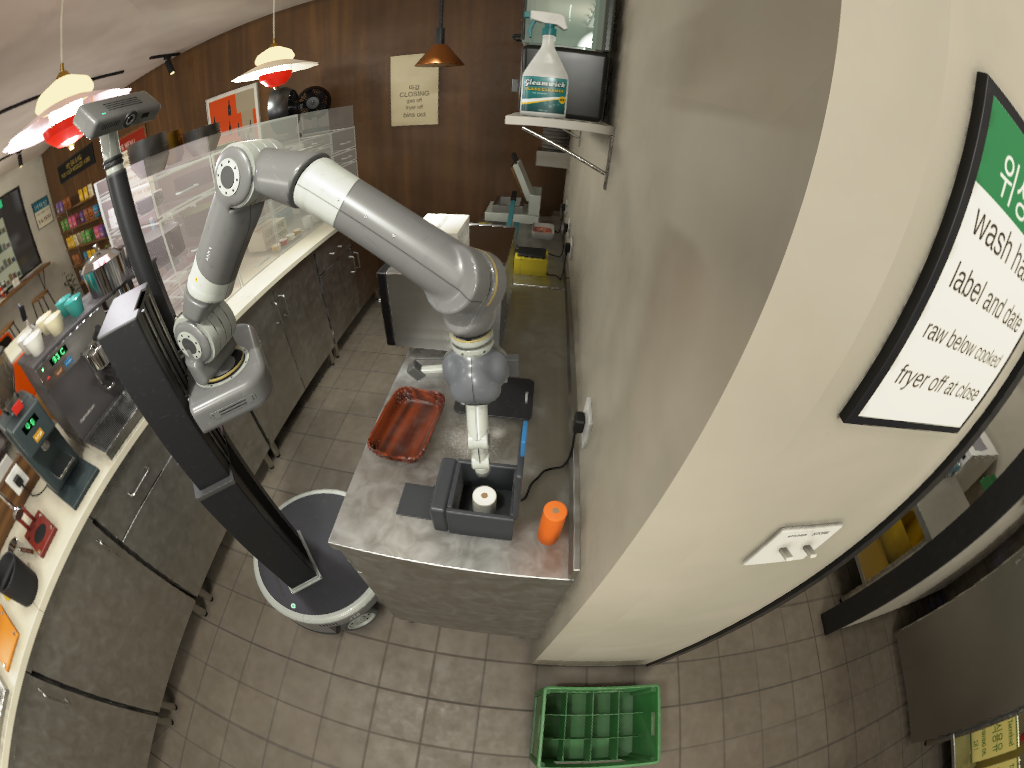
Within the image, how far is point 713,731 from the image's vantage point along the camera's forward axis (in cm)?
96.2

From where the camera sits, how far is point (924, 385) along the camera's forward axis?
0.213 m

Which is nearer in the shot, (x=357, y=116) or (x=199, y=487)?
(x=199, y=487)

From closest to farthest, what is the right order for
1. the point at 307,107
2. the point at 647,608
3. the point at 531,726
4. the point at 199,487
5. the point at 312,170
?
the point at 312,170
the point at 647,608
the point at 199,487
the point at 531,726
the point at 307,107

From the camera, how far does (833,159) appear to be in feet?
0.459

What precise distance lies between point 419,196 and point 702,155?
8.990 ft

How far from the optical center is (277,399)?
1.809m

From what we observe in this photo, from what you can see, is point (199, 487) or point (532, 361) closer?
point (199, 487)

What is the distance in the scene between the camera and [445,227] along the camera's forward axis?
1058 millimetres

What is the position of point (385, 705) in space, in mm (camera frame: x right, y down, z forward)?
(-480, 1219, 1060)

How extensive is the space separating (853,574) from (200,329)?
2947mm

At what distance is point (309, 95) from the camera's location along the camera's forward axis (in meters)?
1.895

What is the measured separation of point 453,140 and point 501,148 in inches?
13.50

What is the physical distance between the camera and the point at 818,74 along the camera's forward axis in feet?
0.388

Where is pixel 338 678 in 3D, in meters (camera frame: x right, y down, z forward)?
(-0.683, 1.159, 1.110)

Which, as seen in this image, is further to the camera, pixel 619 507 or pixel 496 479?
pixel 496 479

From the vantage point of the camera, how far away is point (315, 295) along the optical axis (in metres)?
2.082

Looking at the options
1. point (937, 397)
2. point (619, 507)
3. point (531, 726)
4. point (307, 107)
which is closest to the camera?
point (937, 397)

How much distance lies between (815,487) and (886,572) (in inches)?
69.49

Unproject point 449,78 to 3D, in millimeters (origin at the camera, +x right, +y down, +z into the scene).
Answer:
(-417, -2040, 2007)

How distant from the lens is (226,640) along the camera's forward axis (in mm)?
1104

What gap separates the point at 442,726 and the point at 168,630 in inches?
45.64

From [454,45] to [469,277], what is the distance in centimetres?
254.7
